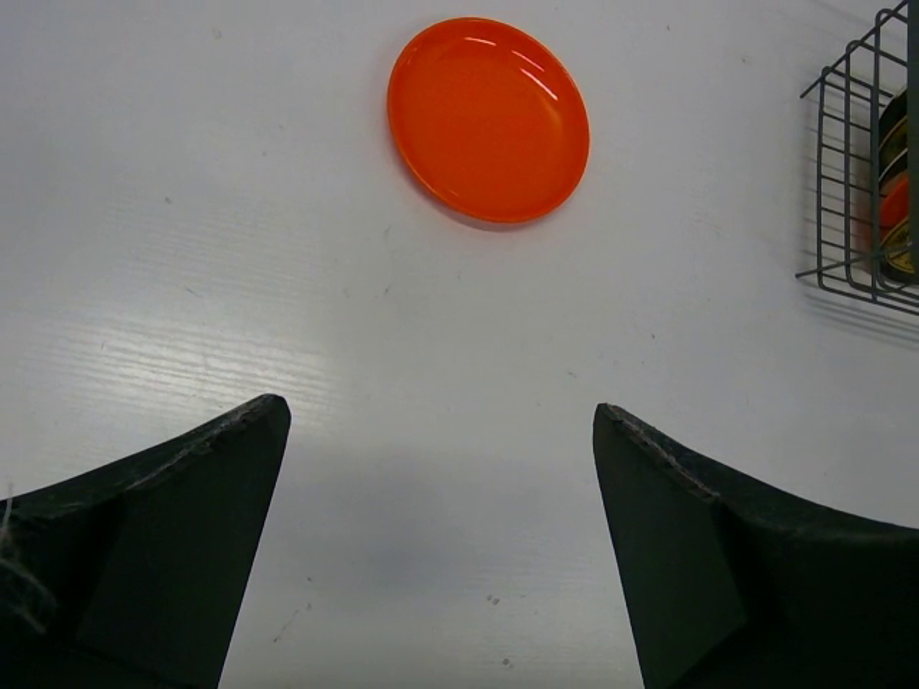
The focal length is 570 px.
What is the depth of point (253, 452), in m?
0.129
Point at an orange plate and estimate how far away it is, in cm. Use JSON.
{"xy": [490, 128], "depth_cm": 40.2}
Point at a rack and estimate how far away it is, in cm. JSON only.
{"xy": [853, 89], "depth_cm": 53.7}
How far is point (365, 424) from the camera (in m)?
0.352
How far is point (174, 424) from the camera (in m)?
0.318
